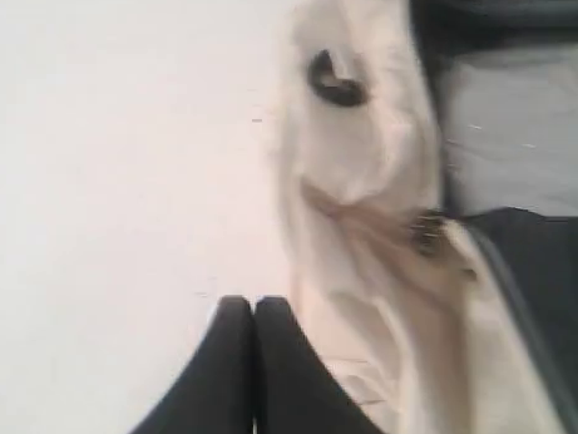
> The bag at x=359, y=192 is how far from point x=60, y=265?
approximately 26.8 cm
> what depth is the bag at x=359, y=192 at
approximately 31.9 cm
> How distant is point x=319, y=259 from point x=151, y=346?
approximately 17.5 cm
